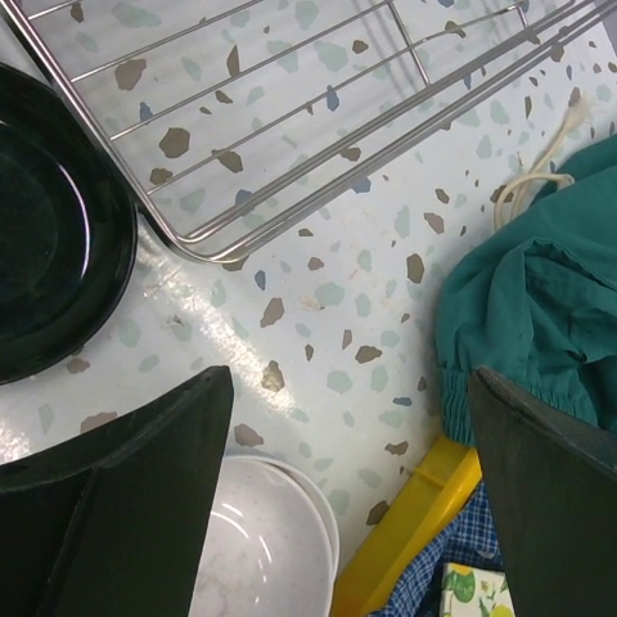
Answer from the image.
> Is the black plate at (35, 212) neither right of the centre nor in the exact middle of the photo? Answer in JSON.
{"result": "yes"}
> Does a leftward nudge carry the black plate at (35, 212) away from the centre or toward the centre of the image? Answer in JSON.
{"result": "away from the centre"}
